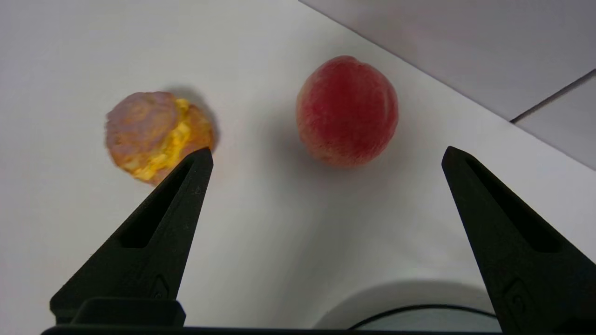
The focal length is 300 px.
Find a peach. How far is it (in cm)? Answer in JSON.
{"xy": [346, 101], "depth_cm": 18.7}
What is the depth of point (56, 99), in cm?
30.2
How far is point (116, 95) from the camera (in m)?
0.300
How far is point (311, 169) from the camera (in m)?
0.267
